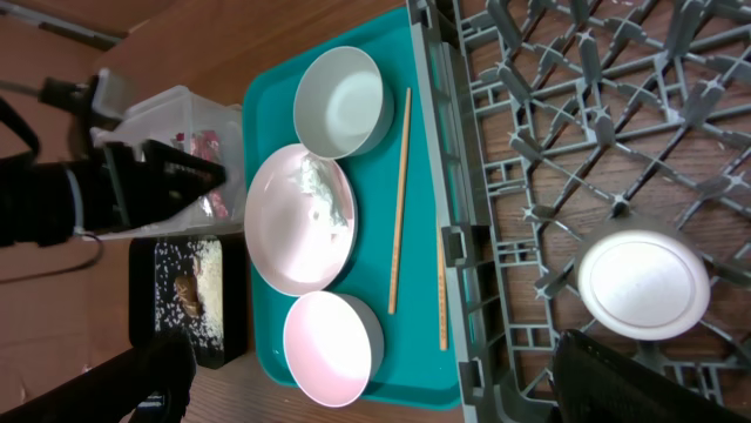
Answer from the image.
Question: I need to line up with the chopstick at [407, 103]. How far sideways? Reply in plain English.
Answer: Compared with the fingertips, the chopstick at [407, 103] sits off to the side by 3.5 cm to the right.

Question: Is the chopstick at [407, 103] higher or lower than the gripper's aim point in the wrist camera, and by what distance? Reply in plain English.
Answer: From the hand camera's perspective, the chopstick at [407, 103] is offset from the gripper centerline by 0.6 cm up.

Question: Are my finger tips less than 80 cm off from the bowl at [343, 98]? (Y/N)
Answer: Y

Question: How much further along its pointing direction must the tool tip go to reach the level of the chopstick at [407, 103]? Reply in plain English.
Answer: The forward offset of the chopstick at [407, 103] from the gripper's fingertips along the gripper's axis is 34.3 cm.

